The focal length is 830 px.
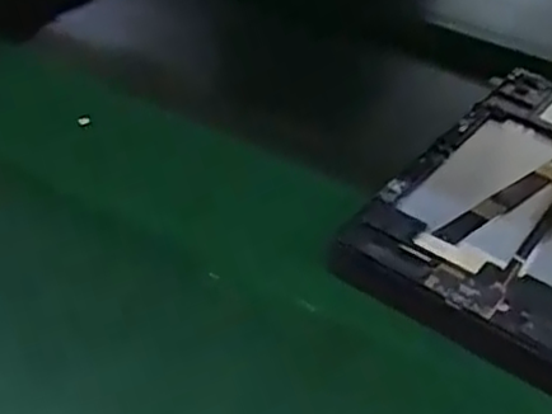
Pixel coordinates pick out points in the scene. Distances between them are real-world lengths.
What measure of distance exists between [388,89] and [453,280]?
1.816 ft

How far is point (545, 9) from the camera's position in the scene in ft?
3.26

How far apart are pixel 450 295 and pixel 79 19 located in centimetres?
44.7

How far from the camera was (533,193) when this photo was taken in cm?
49.0

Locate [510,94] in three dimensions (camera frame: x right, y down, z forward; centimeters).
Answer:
(16.2, -7.8, 58.1)

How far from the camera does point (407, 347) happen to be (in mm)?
423

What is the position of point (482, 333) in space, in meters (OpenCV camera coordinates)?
(0.102, 0.062, 0.413)

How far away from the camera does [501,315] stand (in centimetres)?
41.3

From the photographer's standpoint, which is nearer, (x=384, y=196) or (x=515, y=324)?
(x=515, y=324)

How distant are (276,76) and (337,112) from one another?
298 mm

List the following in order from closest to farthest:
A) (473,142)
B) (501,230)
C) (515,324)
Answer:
(515,324), (501,230), (473,142)

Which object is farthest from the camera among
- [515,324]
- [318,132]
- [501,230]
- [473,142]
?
[318,132]

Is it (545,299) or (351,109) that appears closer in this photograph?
(545,299)

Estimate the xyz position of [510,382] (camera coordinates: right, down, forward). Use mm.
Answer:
(113, 85, 405)

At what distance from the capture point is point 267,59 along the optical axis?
1.20 m

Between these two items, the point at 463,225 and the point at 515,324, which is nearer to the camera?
the point at 515,324

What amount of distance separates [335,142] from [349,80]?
0.239ft

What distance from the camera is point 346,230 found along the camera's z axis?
462 millimetres

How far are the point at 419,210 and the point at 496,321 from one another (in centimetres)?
8.9

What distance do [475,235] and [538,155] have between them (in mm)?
97

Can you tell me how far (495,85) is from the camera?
591 millimetres

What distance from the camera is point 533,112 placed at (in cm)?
56.7

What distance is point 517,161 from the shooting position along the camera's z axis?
519 mm
